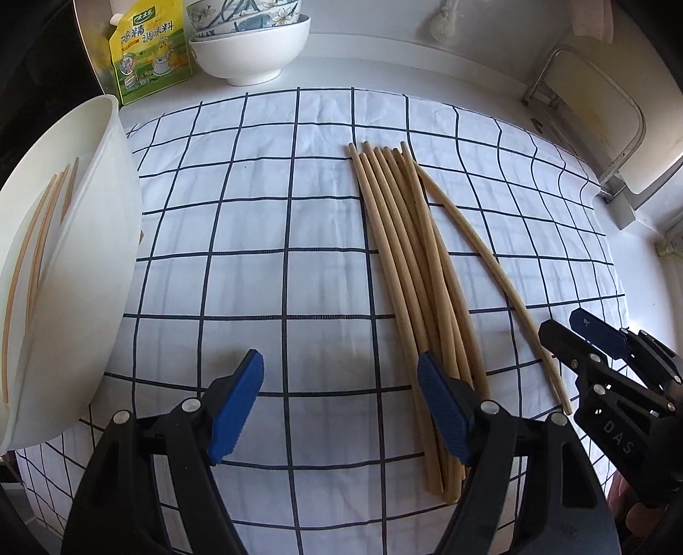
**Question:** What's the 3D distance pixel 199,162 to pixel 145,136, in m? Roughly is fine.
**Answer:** 0.09 metres

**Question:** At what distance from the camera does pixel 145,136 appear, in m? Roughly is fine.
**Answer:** 0.17 metres

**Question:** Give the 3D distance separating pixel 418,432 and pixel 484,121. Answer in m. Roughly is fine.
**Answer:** 0.26 metres

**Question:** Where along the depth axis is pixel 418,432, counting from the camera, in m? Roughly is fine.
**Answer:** 0.12 metres

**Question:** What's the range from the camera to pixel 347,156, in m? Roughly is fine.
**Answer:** 0.18 metres

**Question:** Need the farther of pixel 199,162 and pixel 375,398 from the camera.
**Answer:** pixel 199,162

